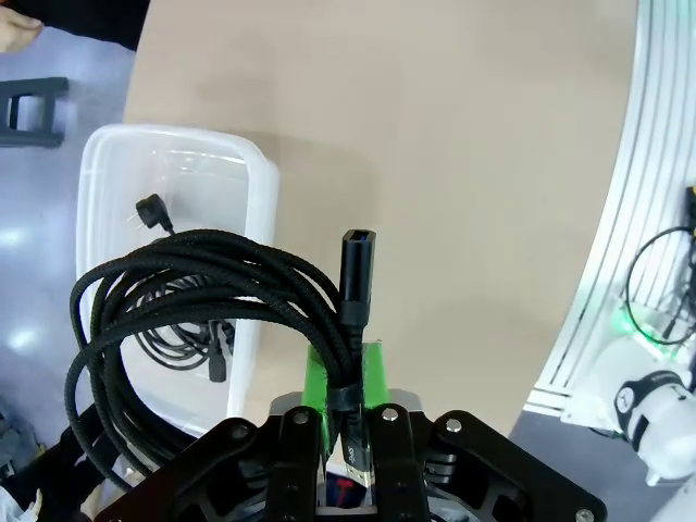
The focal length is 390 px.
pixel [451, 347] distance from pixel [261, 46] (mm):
414
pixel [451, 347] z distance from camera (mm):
450
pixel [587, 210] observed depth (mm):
382
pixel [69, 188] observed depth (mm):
1486
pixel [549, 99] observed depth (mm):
358
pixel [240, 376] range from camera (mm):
378
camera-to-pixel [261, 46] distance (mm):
391
